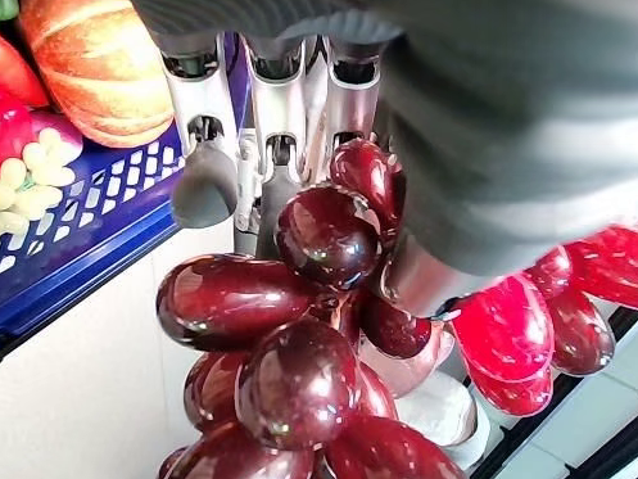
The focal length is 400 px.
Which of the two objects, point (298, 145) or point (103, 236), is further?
point (103, 236)

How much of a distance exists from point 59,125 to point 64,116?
0.013 meters

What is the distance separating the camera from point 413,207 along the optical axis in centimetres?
7.6

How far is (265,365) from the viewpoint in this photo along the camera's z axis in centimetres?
8.2

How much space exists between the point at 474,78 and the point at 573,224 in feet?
0.090

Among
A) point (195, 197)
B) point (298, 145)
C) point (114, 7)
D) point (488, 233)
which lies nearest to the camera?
point (488, 233)

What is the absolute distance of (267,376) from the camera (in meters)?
0.081

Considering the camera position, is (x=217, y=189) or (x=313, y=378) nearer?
(x=313, y=378)

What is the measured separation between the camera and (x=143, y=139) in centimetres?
44.0

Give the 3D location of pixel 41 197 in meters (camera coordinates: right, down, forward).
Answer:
(-0.266, -0.040, 0.383)

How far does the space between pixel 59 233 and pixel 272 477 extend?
396mm

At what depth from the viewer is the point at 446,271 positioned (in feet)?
0.257

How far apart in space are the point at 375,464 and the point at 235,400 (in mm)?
33

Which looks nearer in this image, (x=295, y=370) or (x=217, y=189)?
(x=295, y=370)

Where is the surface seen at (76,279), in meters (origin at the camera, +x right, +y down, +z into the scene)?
(-0.227, 0.037, 0.373)

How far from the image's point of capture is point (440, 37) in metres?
0.053

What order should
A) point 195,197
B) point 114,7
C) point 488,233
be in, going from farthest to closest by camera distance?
point 114,7 > point 195,197 > point 488,233

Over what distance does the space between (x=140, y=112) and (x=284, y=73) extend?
0.323 metres

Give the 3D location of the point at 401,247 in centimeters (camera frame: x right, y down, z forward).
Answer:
(1.7, 0.2, 8.5)

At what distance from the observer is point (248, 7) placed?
0.224 feet

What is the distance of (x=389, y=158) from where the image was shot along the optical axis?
0.119 meters

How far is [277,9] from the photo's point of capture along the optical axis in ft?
0.221

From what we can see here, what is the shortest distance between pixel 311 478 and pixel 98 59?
386mm
